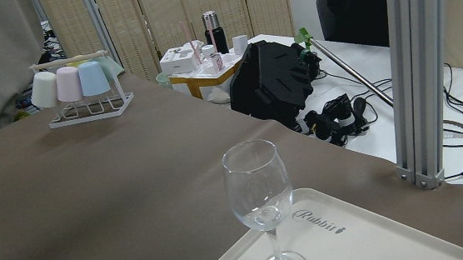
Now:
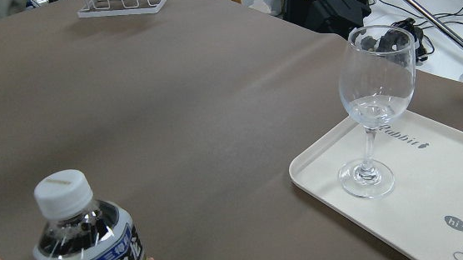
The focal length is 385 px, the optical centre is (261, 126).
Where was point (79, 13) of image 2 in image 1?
[50, 125]
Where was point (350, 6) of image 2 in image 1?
[292, 88]
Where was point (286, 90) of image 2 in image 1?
[223, 184]
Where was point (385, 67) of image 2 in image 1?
[254, 184]
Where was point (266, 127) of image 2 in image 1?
[200, 227]
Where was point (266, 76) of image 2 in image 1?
[208, 171]
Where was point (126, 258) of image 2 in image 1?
out of view
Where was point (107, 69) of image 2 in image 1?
[68, 180]
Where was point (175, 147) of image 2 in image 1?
[116, 257]
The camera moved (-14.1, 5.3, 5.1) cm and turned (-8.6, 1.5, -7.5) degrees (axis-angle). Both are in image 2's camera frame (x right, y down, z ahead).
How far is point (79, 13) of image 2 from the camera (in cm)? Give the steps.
In image 1: (50, 125)
Lens distortion: small
With the camera's turn undone = (50, 125) rotated by (8.6, -1.5, 7.5) degrees = (39, 37)
Disparity in x = 39 - 79 = -40 px
Pixels from centre = 39 - 261 = -222 px
Depth = (focal length * move right - pixels from centre * move ahead) / disparity = (385 * (-14.1) - (-222) * 5.1) / (-40) = (-5428.5 - (-1132.2)) / (-40) = -4296.3 / (-40) = 107.4 cm
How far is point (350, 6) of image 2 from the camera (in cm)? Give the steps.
In image 1: (292, 88)
Lens distortion: small
With the camera's turn undone = (292, 88) rotated by (8.6, -1.5, 7.5) degrees = (291, 32)
Disparity in x = 291 - 350 = -59 px
Pixels from centre = 291 - 261 = 30 px
Depth = (focal length * move right - pixels from centre * move ahead) / disparity = (385 * (-14.1) - 30 * 5.1) / (-59) = (-5428.5 - 153) / (-59) = -5581.5 / (-59) = 94.6 cm
